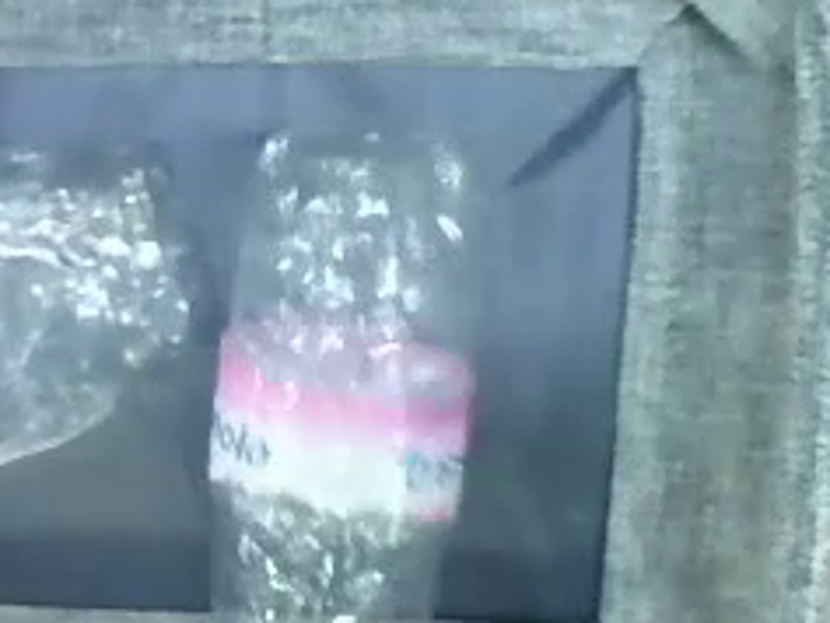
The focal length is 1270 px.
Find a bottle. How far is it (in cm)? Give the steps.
Pixel: (344, 376)
Edge pixels: (210, 440), (464, 472)
Size in the image = sqrt((464 - 210)^2 + (472 - 440)^2) = 256 px
True size: about 6.3 cm
Distance = focal length * true size / size in the image = 1270 * 6.3 / 256 = 31.3 cm
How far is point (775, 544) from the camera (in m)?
0.292
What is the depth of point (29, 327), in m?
0.305
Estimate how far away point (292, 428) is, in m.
0.302
